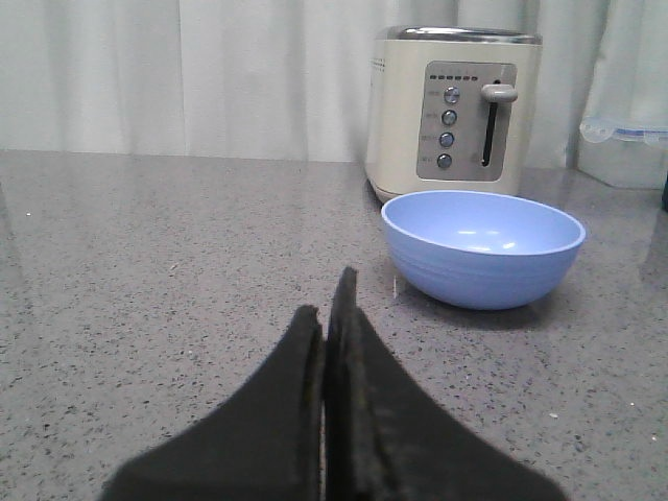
Operator: the point at column 414, row 209 further than 20cm from cam
Return a boolean.
Robot: True
Operator: Compute the depth of the point at column 324, row 365 in camera coordinates. Answer in a sentence.
Robot: The point at column 324, row 365 lies at roughly 11.2cm from the camera.
Operator: Give the depth of the point at column 243, row 374 relative to the camera. Answer in a sentence.
Robot: The point at column 243, row 374 sits 26.8cm from the camera.
Operator: Give me the depth of the point at column 478, row 263. Answer in a sentence.
Robot: In camera coordinates, the point at column 478, row 263 has a depth of 29.6cm.
Operator: i need the depth for the point at column 476, row 46
Answer in a sentence.
Robot: The point at column 476, row 46 sits 45.5cm from the camera.
Operator: What distance separates the point at column 467, row 110 from the camera? Answer in a sentence.
Robot: Looking through the camera, the point at column 467, row 110 is about 47.4cm away.
Operator: Camera-to-point at column 431, row 95 range? Answer in a sentence.
Robot: In this image, the depth of the point at column 431, row 95 is roughly 47.1cm.
